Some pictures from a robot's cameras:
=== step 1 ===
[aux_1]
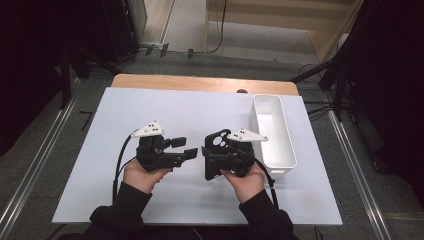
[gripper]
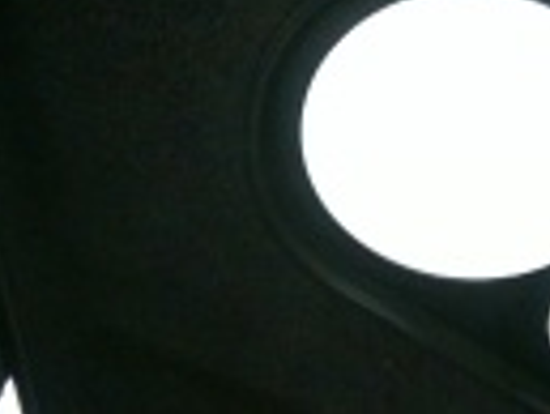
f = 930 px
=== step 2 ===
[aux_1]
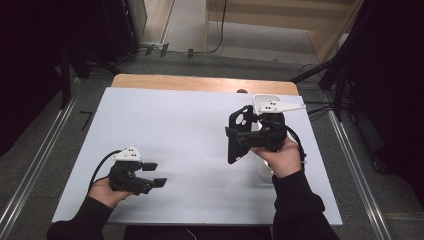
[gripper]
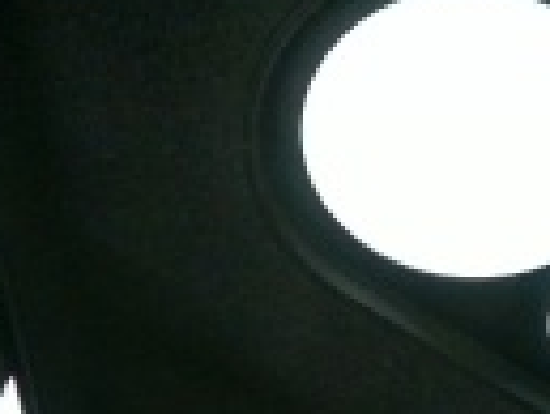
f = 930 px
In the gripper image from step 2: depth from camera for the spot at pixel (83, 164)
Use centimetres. roughly 7.9 cm
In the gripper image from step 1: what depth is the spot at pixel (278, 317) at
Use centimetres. roughly 8.3 cm
